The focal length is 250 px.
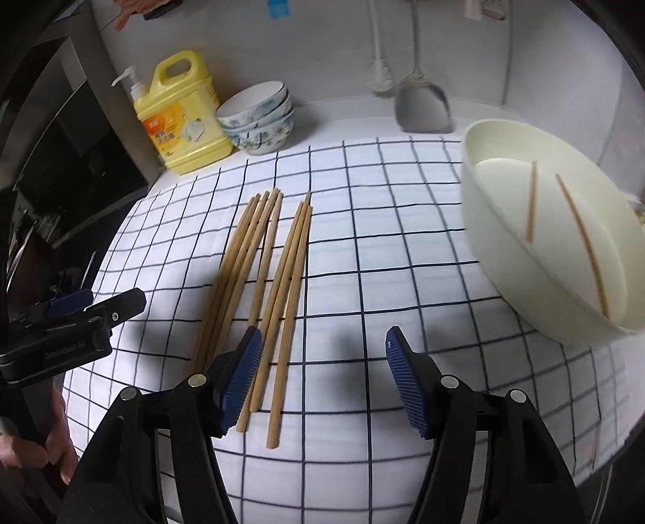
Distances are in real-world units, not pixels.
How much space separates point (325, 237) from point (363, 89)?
0.316 m

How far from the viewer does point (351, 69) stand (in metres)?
0.312

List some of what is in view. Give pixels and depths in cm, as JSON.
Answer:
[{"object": "cream tub", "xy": [524, 225], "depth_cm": 18.6}, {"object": "spatula", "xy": [421, 100], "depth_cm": 28.4}]

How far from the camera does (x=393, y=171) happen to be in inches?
11.06

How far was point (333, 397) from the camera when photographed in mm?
164

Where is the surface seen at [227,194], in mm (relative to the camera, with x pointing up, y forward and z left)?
(110, 311, 132)

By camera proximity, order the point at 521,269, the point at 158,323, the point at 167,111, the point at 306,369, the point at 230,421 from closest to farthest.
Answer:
1. the point at 230,421
2. the point at 521,269
3. the point at 306,369
4. the point at 158,323
5. the point at 167,111

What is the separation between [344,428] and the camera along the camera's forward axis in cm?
15.0

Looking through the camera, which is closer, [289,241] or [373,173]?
[289,241]

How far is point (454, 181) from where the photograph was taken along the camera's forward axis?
262 mm

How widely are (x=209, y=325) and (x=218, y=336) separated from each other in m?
0.016

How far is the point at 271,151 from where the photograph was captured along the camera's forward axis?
35.4cm

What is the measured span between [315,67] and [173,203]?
1.072 ft

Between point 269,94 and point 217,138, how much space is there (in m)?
0.115

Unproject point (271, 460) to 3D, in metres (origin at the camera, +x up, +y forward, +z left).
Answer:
(-0.137, 0.142, 0.038)

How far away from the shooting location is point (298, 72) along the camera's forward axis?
31.6 cm

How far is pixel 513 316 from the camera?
168 millimetres

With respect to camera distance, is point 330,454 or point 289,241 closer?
point 330,454
